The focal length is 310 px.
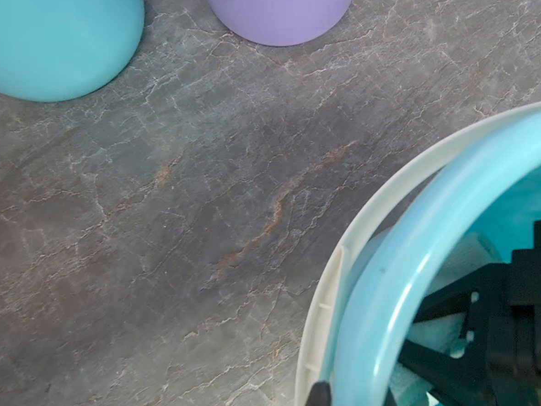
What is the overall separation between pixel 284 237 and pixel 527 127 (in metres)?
0.236

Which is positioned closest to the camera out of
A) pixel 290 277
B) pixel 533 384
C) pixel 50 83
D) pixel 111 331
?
pixel 533 384

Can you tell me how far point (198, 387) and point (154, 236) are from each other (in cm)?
13.1

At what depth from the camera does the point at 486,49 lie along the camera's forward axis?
0.293 meters

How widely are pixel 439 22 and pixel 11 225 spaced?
0.456 metres

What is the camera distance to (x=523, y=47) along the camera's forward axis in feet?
0.937

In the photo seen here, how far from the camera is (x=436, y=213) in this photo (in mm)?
65

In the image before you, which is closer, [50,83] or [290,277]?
[290,277]

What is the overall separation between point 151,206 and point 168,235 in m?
0.031

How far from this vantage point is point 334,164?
0.972ft

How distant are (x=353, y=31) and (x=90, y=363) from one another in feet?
1.254

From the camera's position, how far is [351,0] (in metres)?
0.322

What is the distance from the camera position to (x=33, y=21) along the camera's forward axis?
10.48 inches

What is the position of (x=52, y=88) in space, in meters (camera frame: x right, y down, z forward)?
(-0.182, -0.092, 0.327)

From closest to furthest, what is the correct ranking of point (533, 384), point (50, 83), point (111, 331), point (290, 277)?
point (533, 384)
point (290, 277)
point (111, 331)
point (50, 83)

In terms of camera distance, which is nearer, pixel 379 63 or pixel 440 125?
pixel 440 125

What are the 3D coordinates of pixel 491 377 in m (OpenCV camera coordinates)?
(0.076, 0.057, 0.090)

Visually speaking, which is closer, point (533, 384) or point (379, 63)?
point (533, 384)

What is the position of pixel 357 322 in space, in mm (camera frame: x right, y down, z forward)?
(20, 26, 67)

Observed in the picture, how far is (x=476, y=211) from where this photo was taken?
0.209 ft

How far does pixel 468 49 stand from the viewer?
0.296 m

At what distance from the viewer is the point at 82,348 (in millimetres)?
303
